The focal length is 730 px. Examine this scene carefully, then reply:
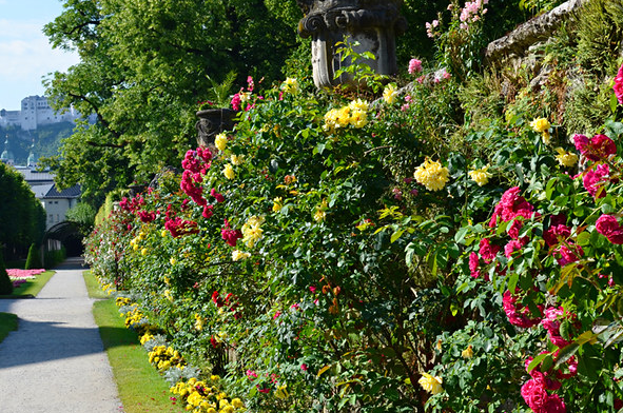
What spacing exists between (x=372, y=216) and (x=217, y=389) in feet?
12.6

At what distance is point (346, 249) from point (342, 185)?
13.0 inches

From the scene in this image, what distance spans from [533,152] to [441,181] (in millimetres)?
425

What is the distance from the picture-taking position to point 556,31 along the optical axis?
11.0 feet

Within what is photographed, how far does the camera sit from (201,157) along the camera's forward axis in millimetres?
6124

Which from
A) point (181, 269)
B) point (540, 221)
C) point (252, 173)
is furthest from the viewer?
point (181, 269)

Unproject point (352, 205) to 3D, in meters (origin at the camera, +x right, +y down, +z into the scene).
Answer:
(0.21, 0.00, 3.75)

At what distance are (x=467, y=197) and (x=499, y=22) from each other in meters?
12.6

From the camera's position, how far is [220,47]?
1973cm

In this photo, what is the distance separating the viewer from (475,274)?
2694 mm

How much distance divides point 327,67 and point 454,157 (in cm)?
311

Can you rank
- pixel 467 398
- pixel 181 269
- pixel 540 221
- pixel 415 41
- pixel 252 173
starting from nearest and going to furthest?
pixel 540 221 → pixel 467 398 → pixel 252 173 → pixel 181 269 → pixel 415 41

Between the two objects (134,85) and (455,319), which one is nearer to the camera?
(455,319)

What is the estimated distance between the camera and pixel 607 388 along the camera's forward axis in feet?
7.45

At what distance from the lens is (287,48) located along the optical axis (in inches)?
807

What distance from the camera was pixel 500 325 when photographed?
3.12 meters

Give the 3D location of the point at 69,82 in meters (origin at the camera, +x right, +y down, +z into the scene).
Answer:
(-8.70, -4.44, 26.31)

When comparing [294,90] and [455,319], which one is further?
[294,90]

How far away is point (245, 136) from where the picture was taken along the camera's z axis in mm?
4587

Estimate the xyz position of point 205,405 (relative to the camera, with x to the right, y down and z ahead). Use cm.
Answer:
(-93, 173, 634)

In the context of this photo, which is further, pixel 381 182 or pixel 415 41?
pixel 415 41

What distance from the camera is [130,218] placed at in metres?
14.7

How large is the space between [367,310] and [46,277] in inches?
1197
